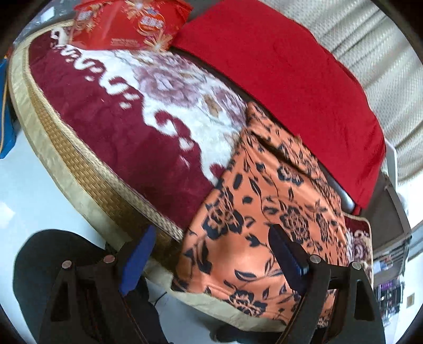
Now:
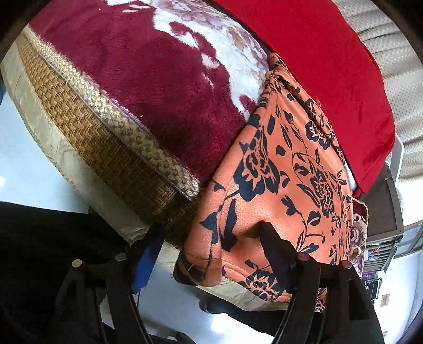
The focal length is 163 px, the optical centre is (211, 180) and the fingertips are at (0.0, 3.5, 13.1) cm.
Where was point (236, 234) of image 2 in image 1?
[211, 261]
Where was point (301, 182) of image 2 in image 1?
[268, 221]
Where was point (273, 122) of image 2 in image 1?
[240, 179]
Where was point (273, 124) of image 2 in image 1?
[240, 180]
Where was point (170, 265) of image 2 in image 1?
[168, 284]
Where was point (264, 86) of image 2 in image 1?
[236, 145]
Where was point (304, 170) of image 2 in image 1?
[273, 210]
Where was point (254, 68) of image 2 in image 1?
[228, 130]
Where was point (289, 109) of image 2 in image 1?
[261, 160]
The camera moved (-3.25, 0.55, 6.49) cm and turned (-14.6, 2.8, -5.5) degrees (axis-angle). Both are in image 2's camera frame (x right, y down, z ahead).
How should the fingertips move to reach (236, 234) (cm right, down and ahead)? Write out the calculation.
Match in image 1: (211, 261)
Lens distortion: small
With the camera's turn undone = (211, 261) rotated by (14.6, -2.8, 5.5) degrees = (198, 214)
Shift in x = 198 − 236 = -38 px
Pixels from centre = 198 − 211 = -13 px
Depth = (focal length × move right − pixels from centre × move ahead) ÷ shift = (163 × (-3.25) − (-13) × 6.49) ÷ (-38) = (-529.75 − (-84.37)) ÷ (-38) = -445.38 ÷ (-38) = 11.7 cm
Right of the camera ≈ 1.9 cm
Down from the camera ≈ 4.0 cm
From the fingertips = (right, down, depth) − fingertips = (1.9, 4.0, 11.7) − (0.0, 3.5, 13.1) = (1.9, 0.5, -1.4) cm
If I closed now, would that point be between the fingertips? yes
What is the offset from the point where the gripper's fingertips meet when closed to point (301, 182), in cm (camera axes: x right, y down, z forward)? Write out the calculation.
Match in image 1: (268, 221)
Lens distortion: too large to triangulate
Depth ≈ 15.7 cm
Right of the camera ≈ 9.7 cm
Down from the camera ≈ 0.3 cm
From the fingertips = (right, down, depth) − fingertips = (9.7, 0.3, 15.7) − (0.0, 3.5, 13.1) = (9.7, -3.2, 2.6) cm
If I closed now, would that point be between the fingertips? no
